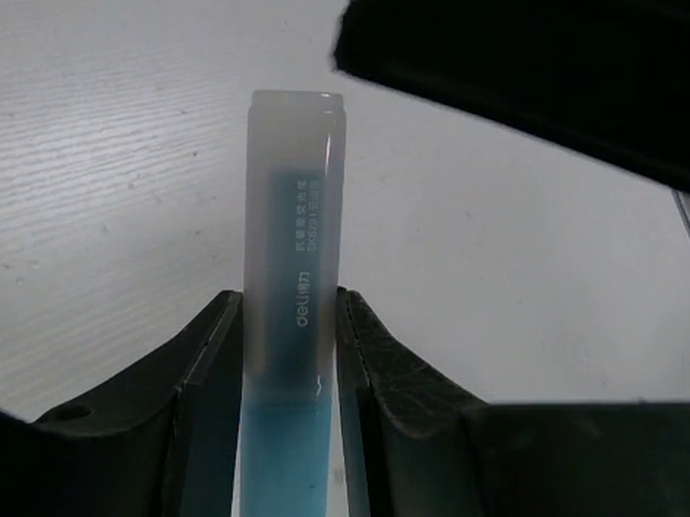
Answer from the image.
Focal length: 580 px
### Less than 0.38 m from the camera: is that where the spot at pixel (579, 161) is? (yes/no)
No.

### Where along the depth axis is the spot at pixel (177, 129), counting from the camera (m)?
~0.287 m.

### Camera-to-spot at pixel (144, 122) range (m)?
~0.277 m.

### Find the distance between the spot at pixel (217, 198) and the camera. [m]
~0.293 m.

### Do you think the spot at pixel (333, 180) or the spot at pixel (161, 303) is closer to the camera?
The spot at pixel (333, 180).

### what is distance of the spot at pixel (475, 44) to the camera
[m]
~0.096 m.

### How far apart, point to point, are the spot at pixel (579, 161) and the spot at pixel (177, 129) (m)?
~0.356 m.

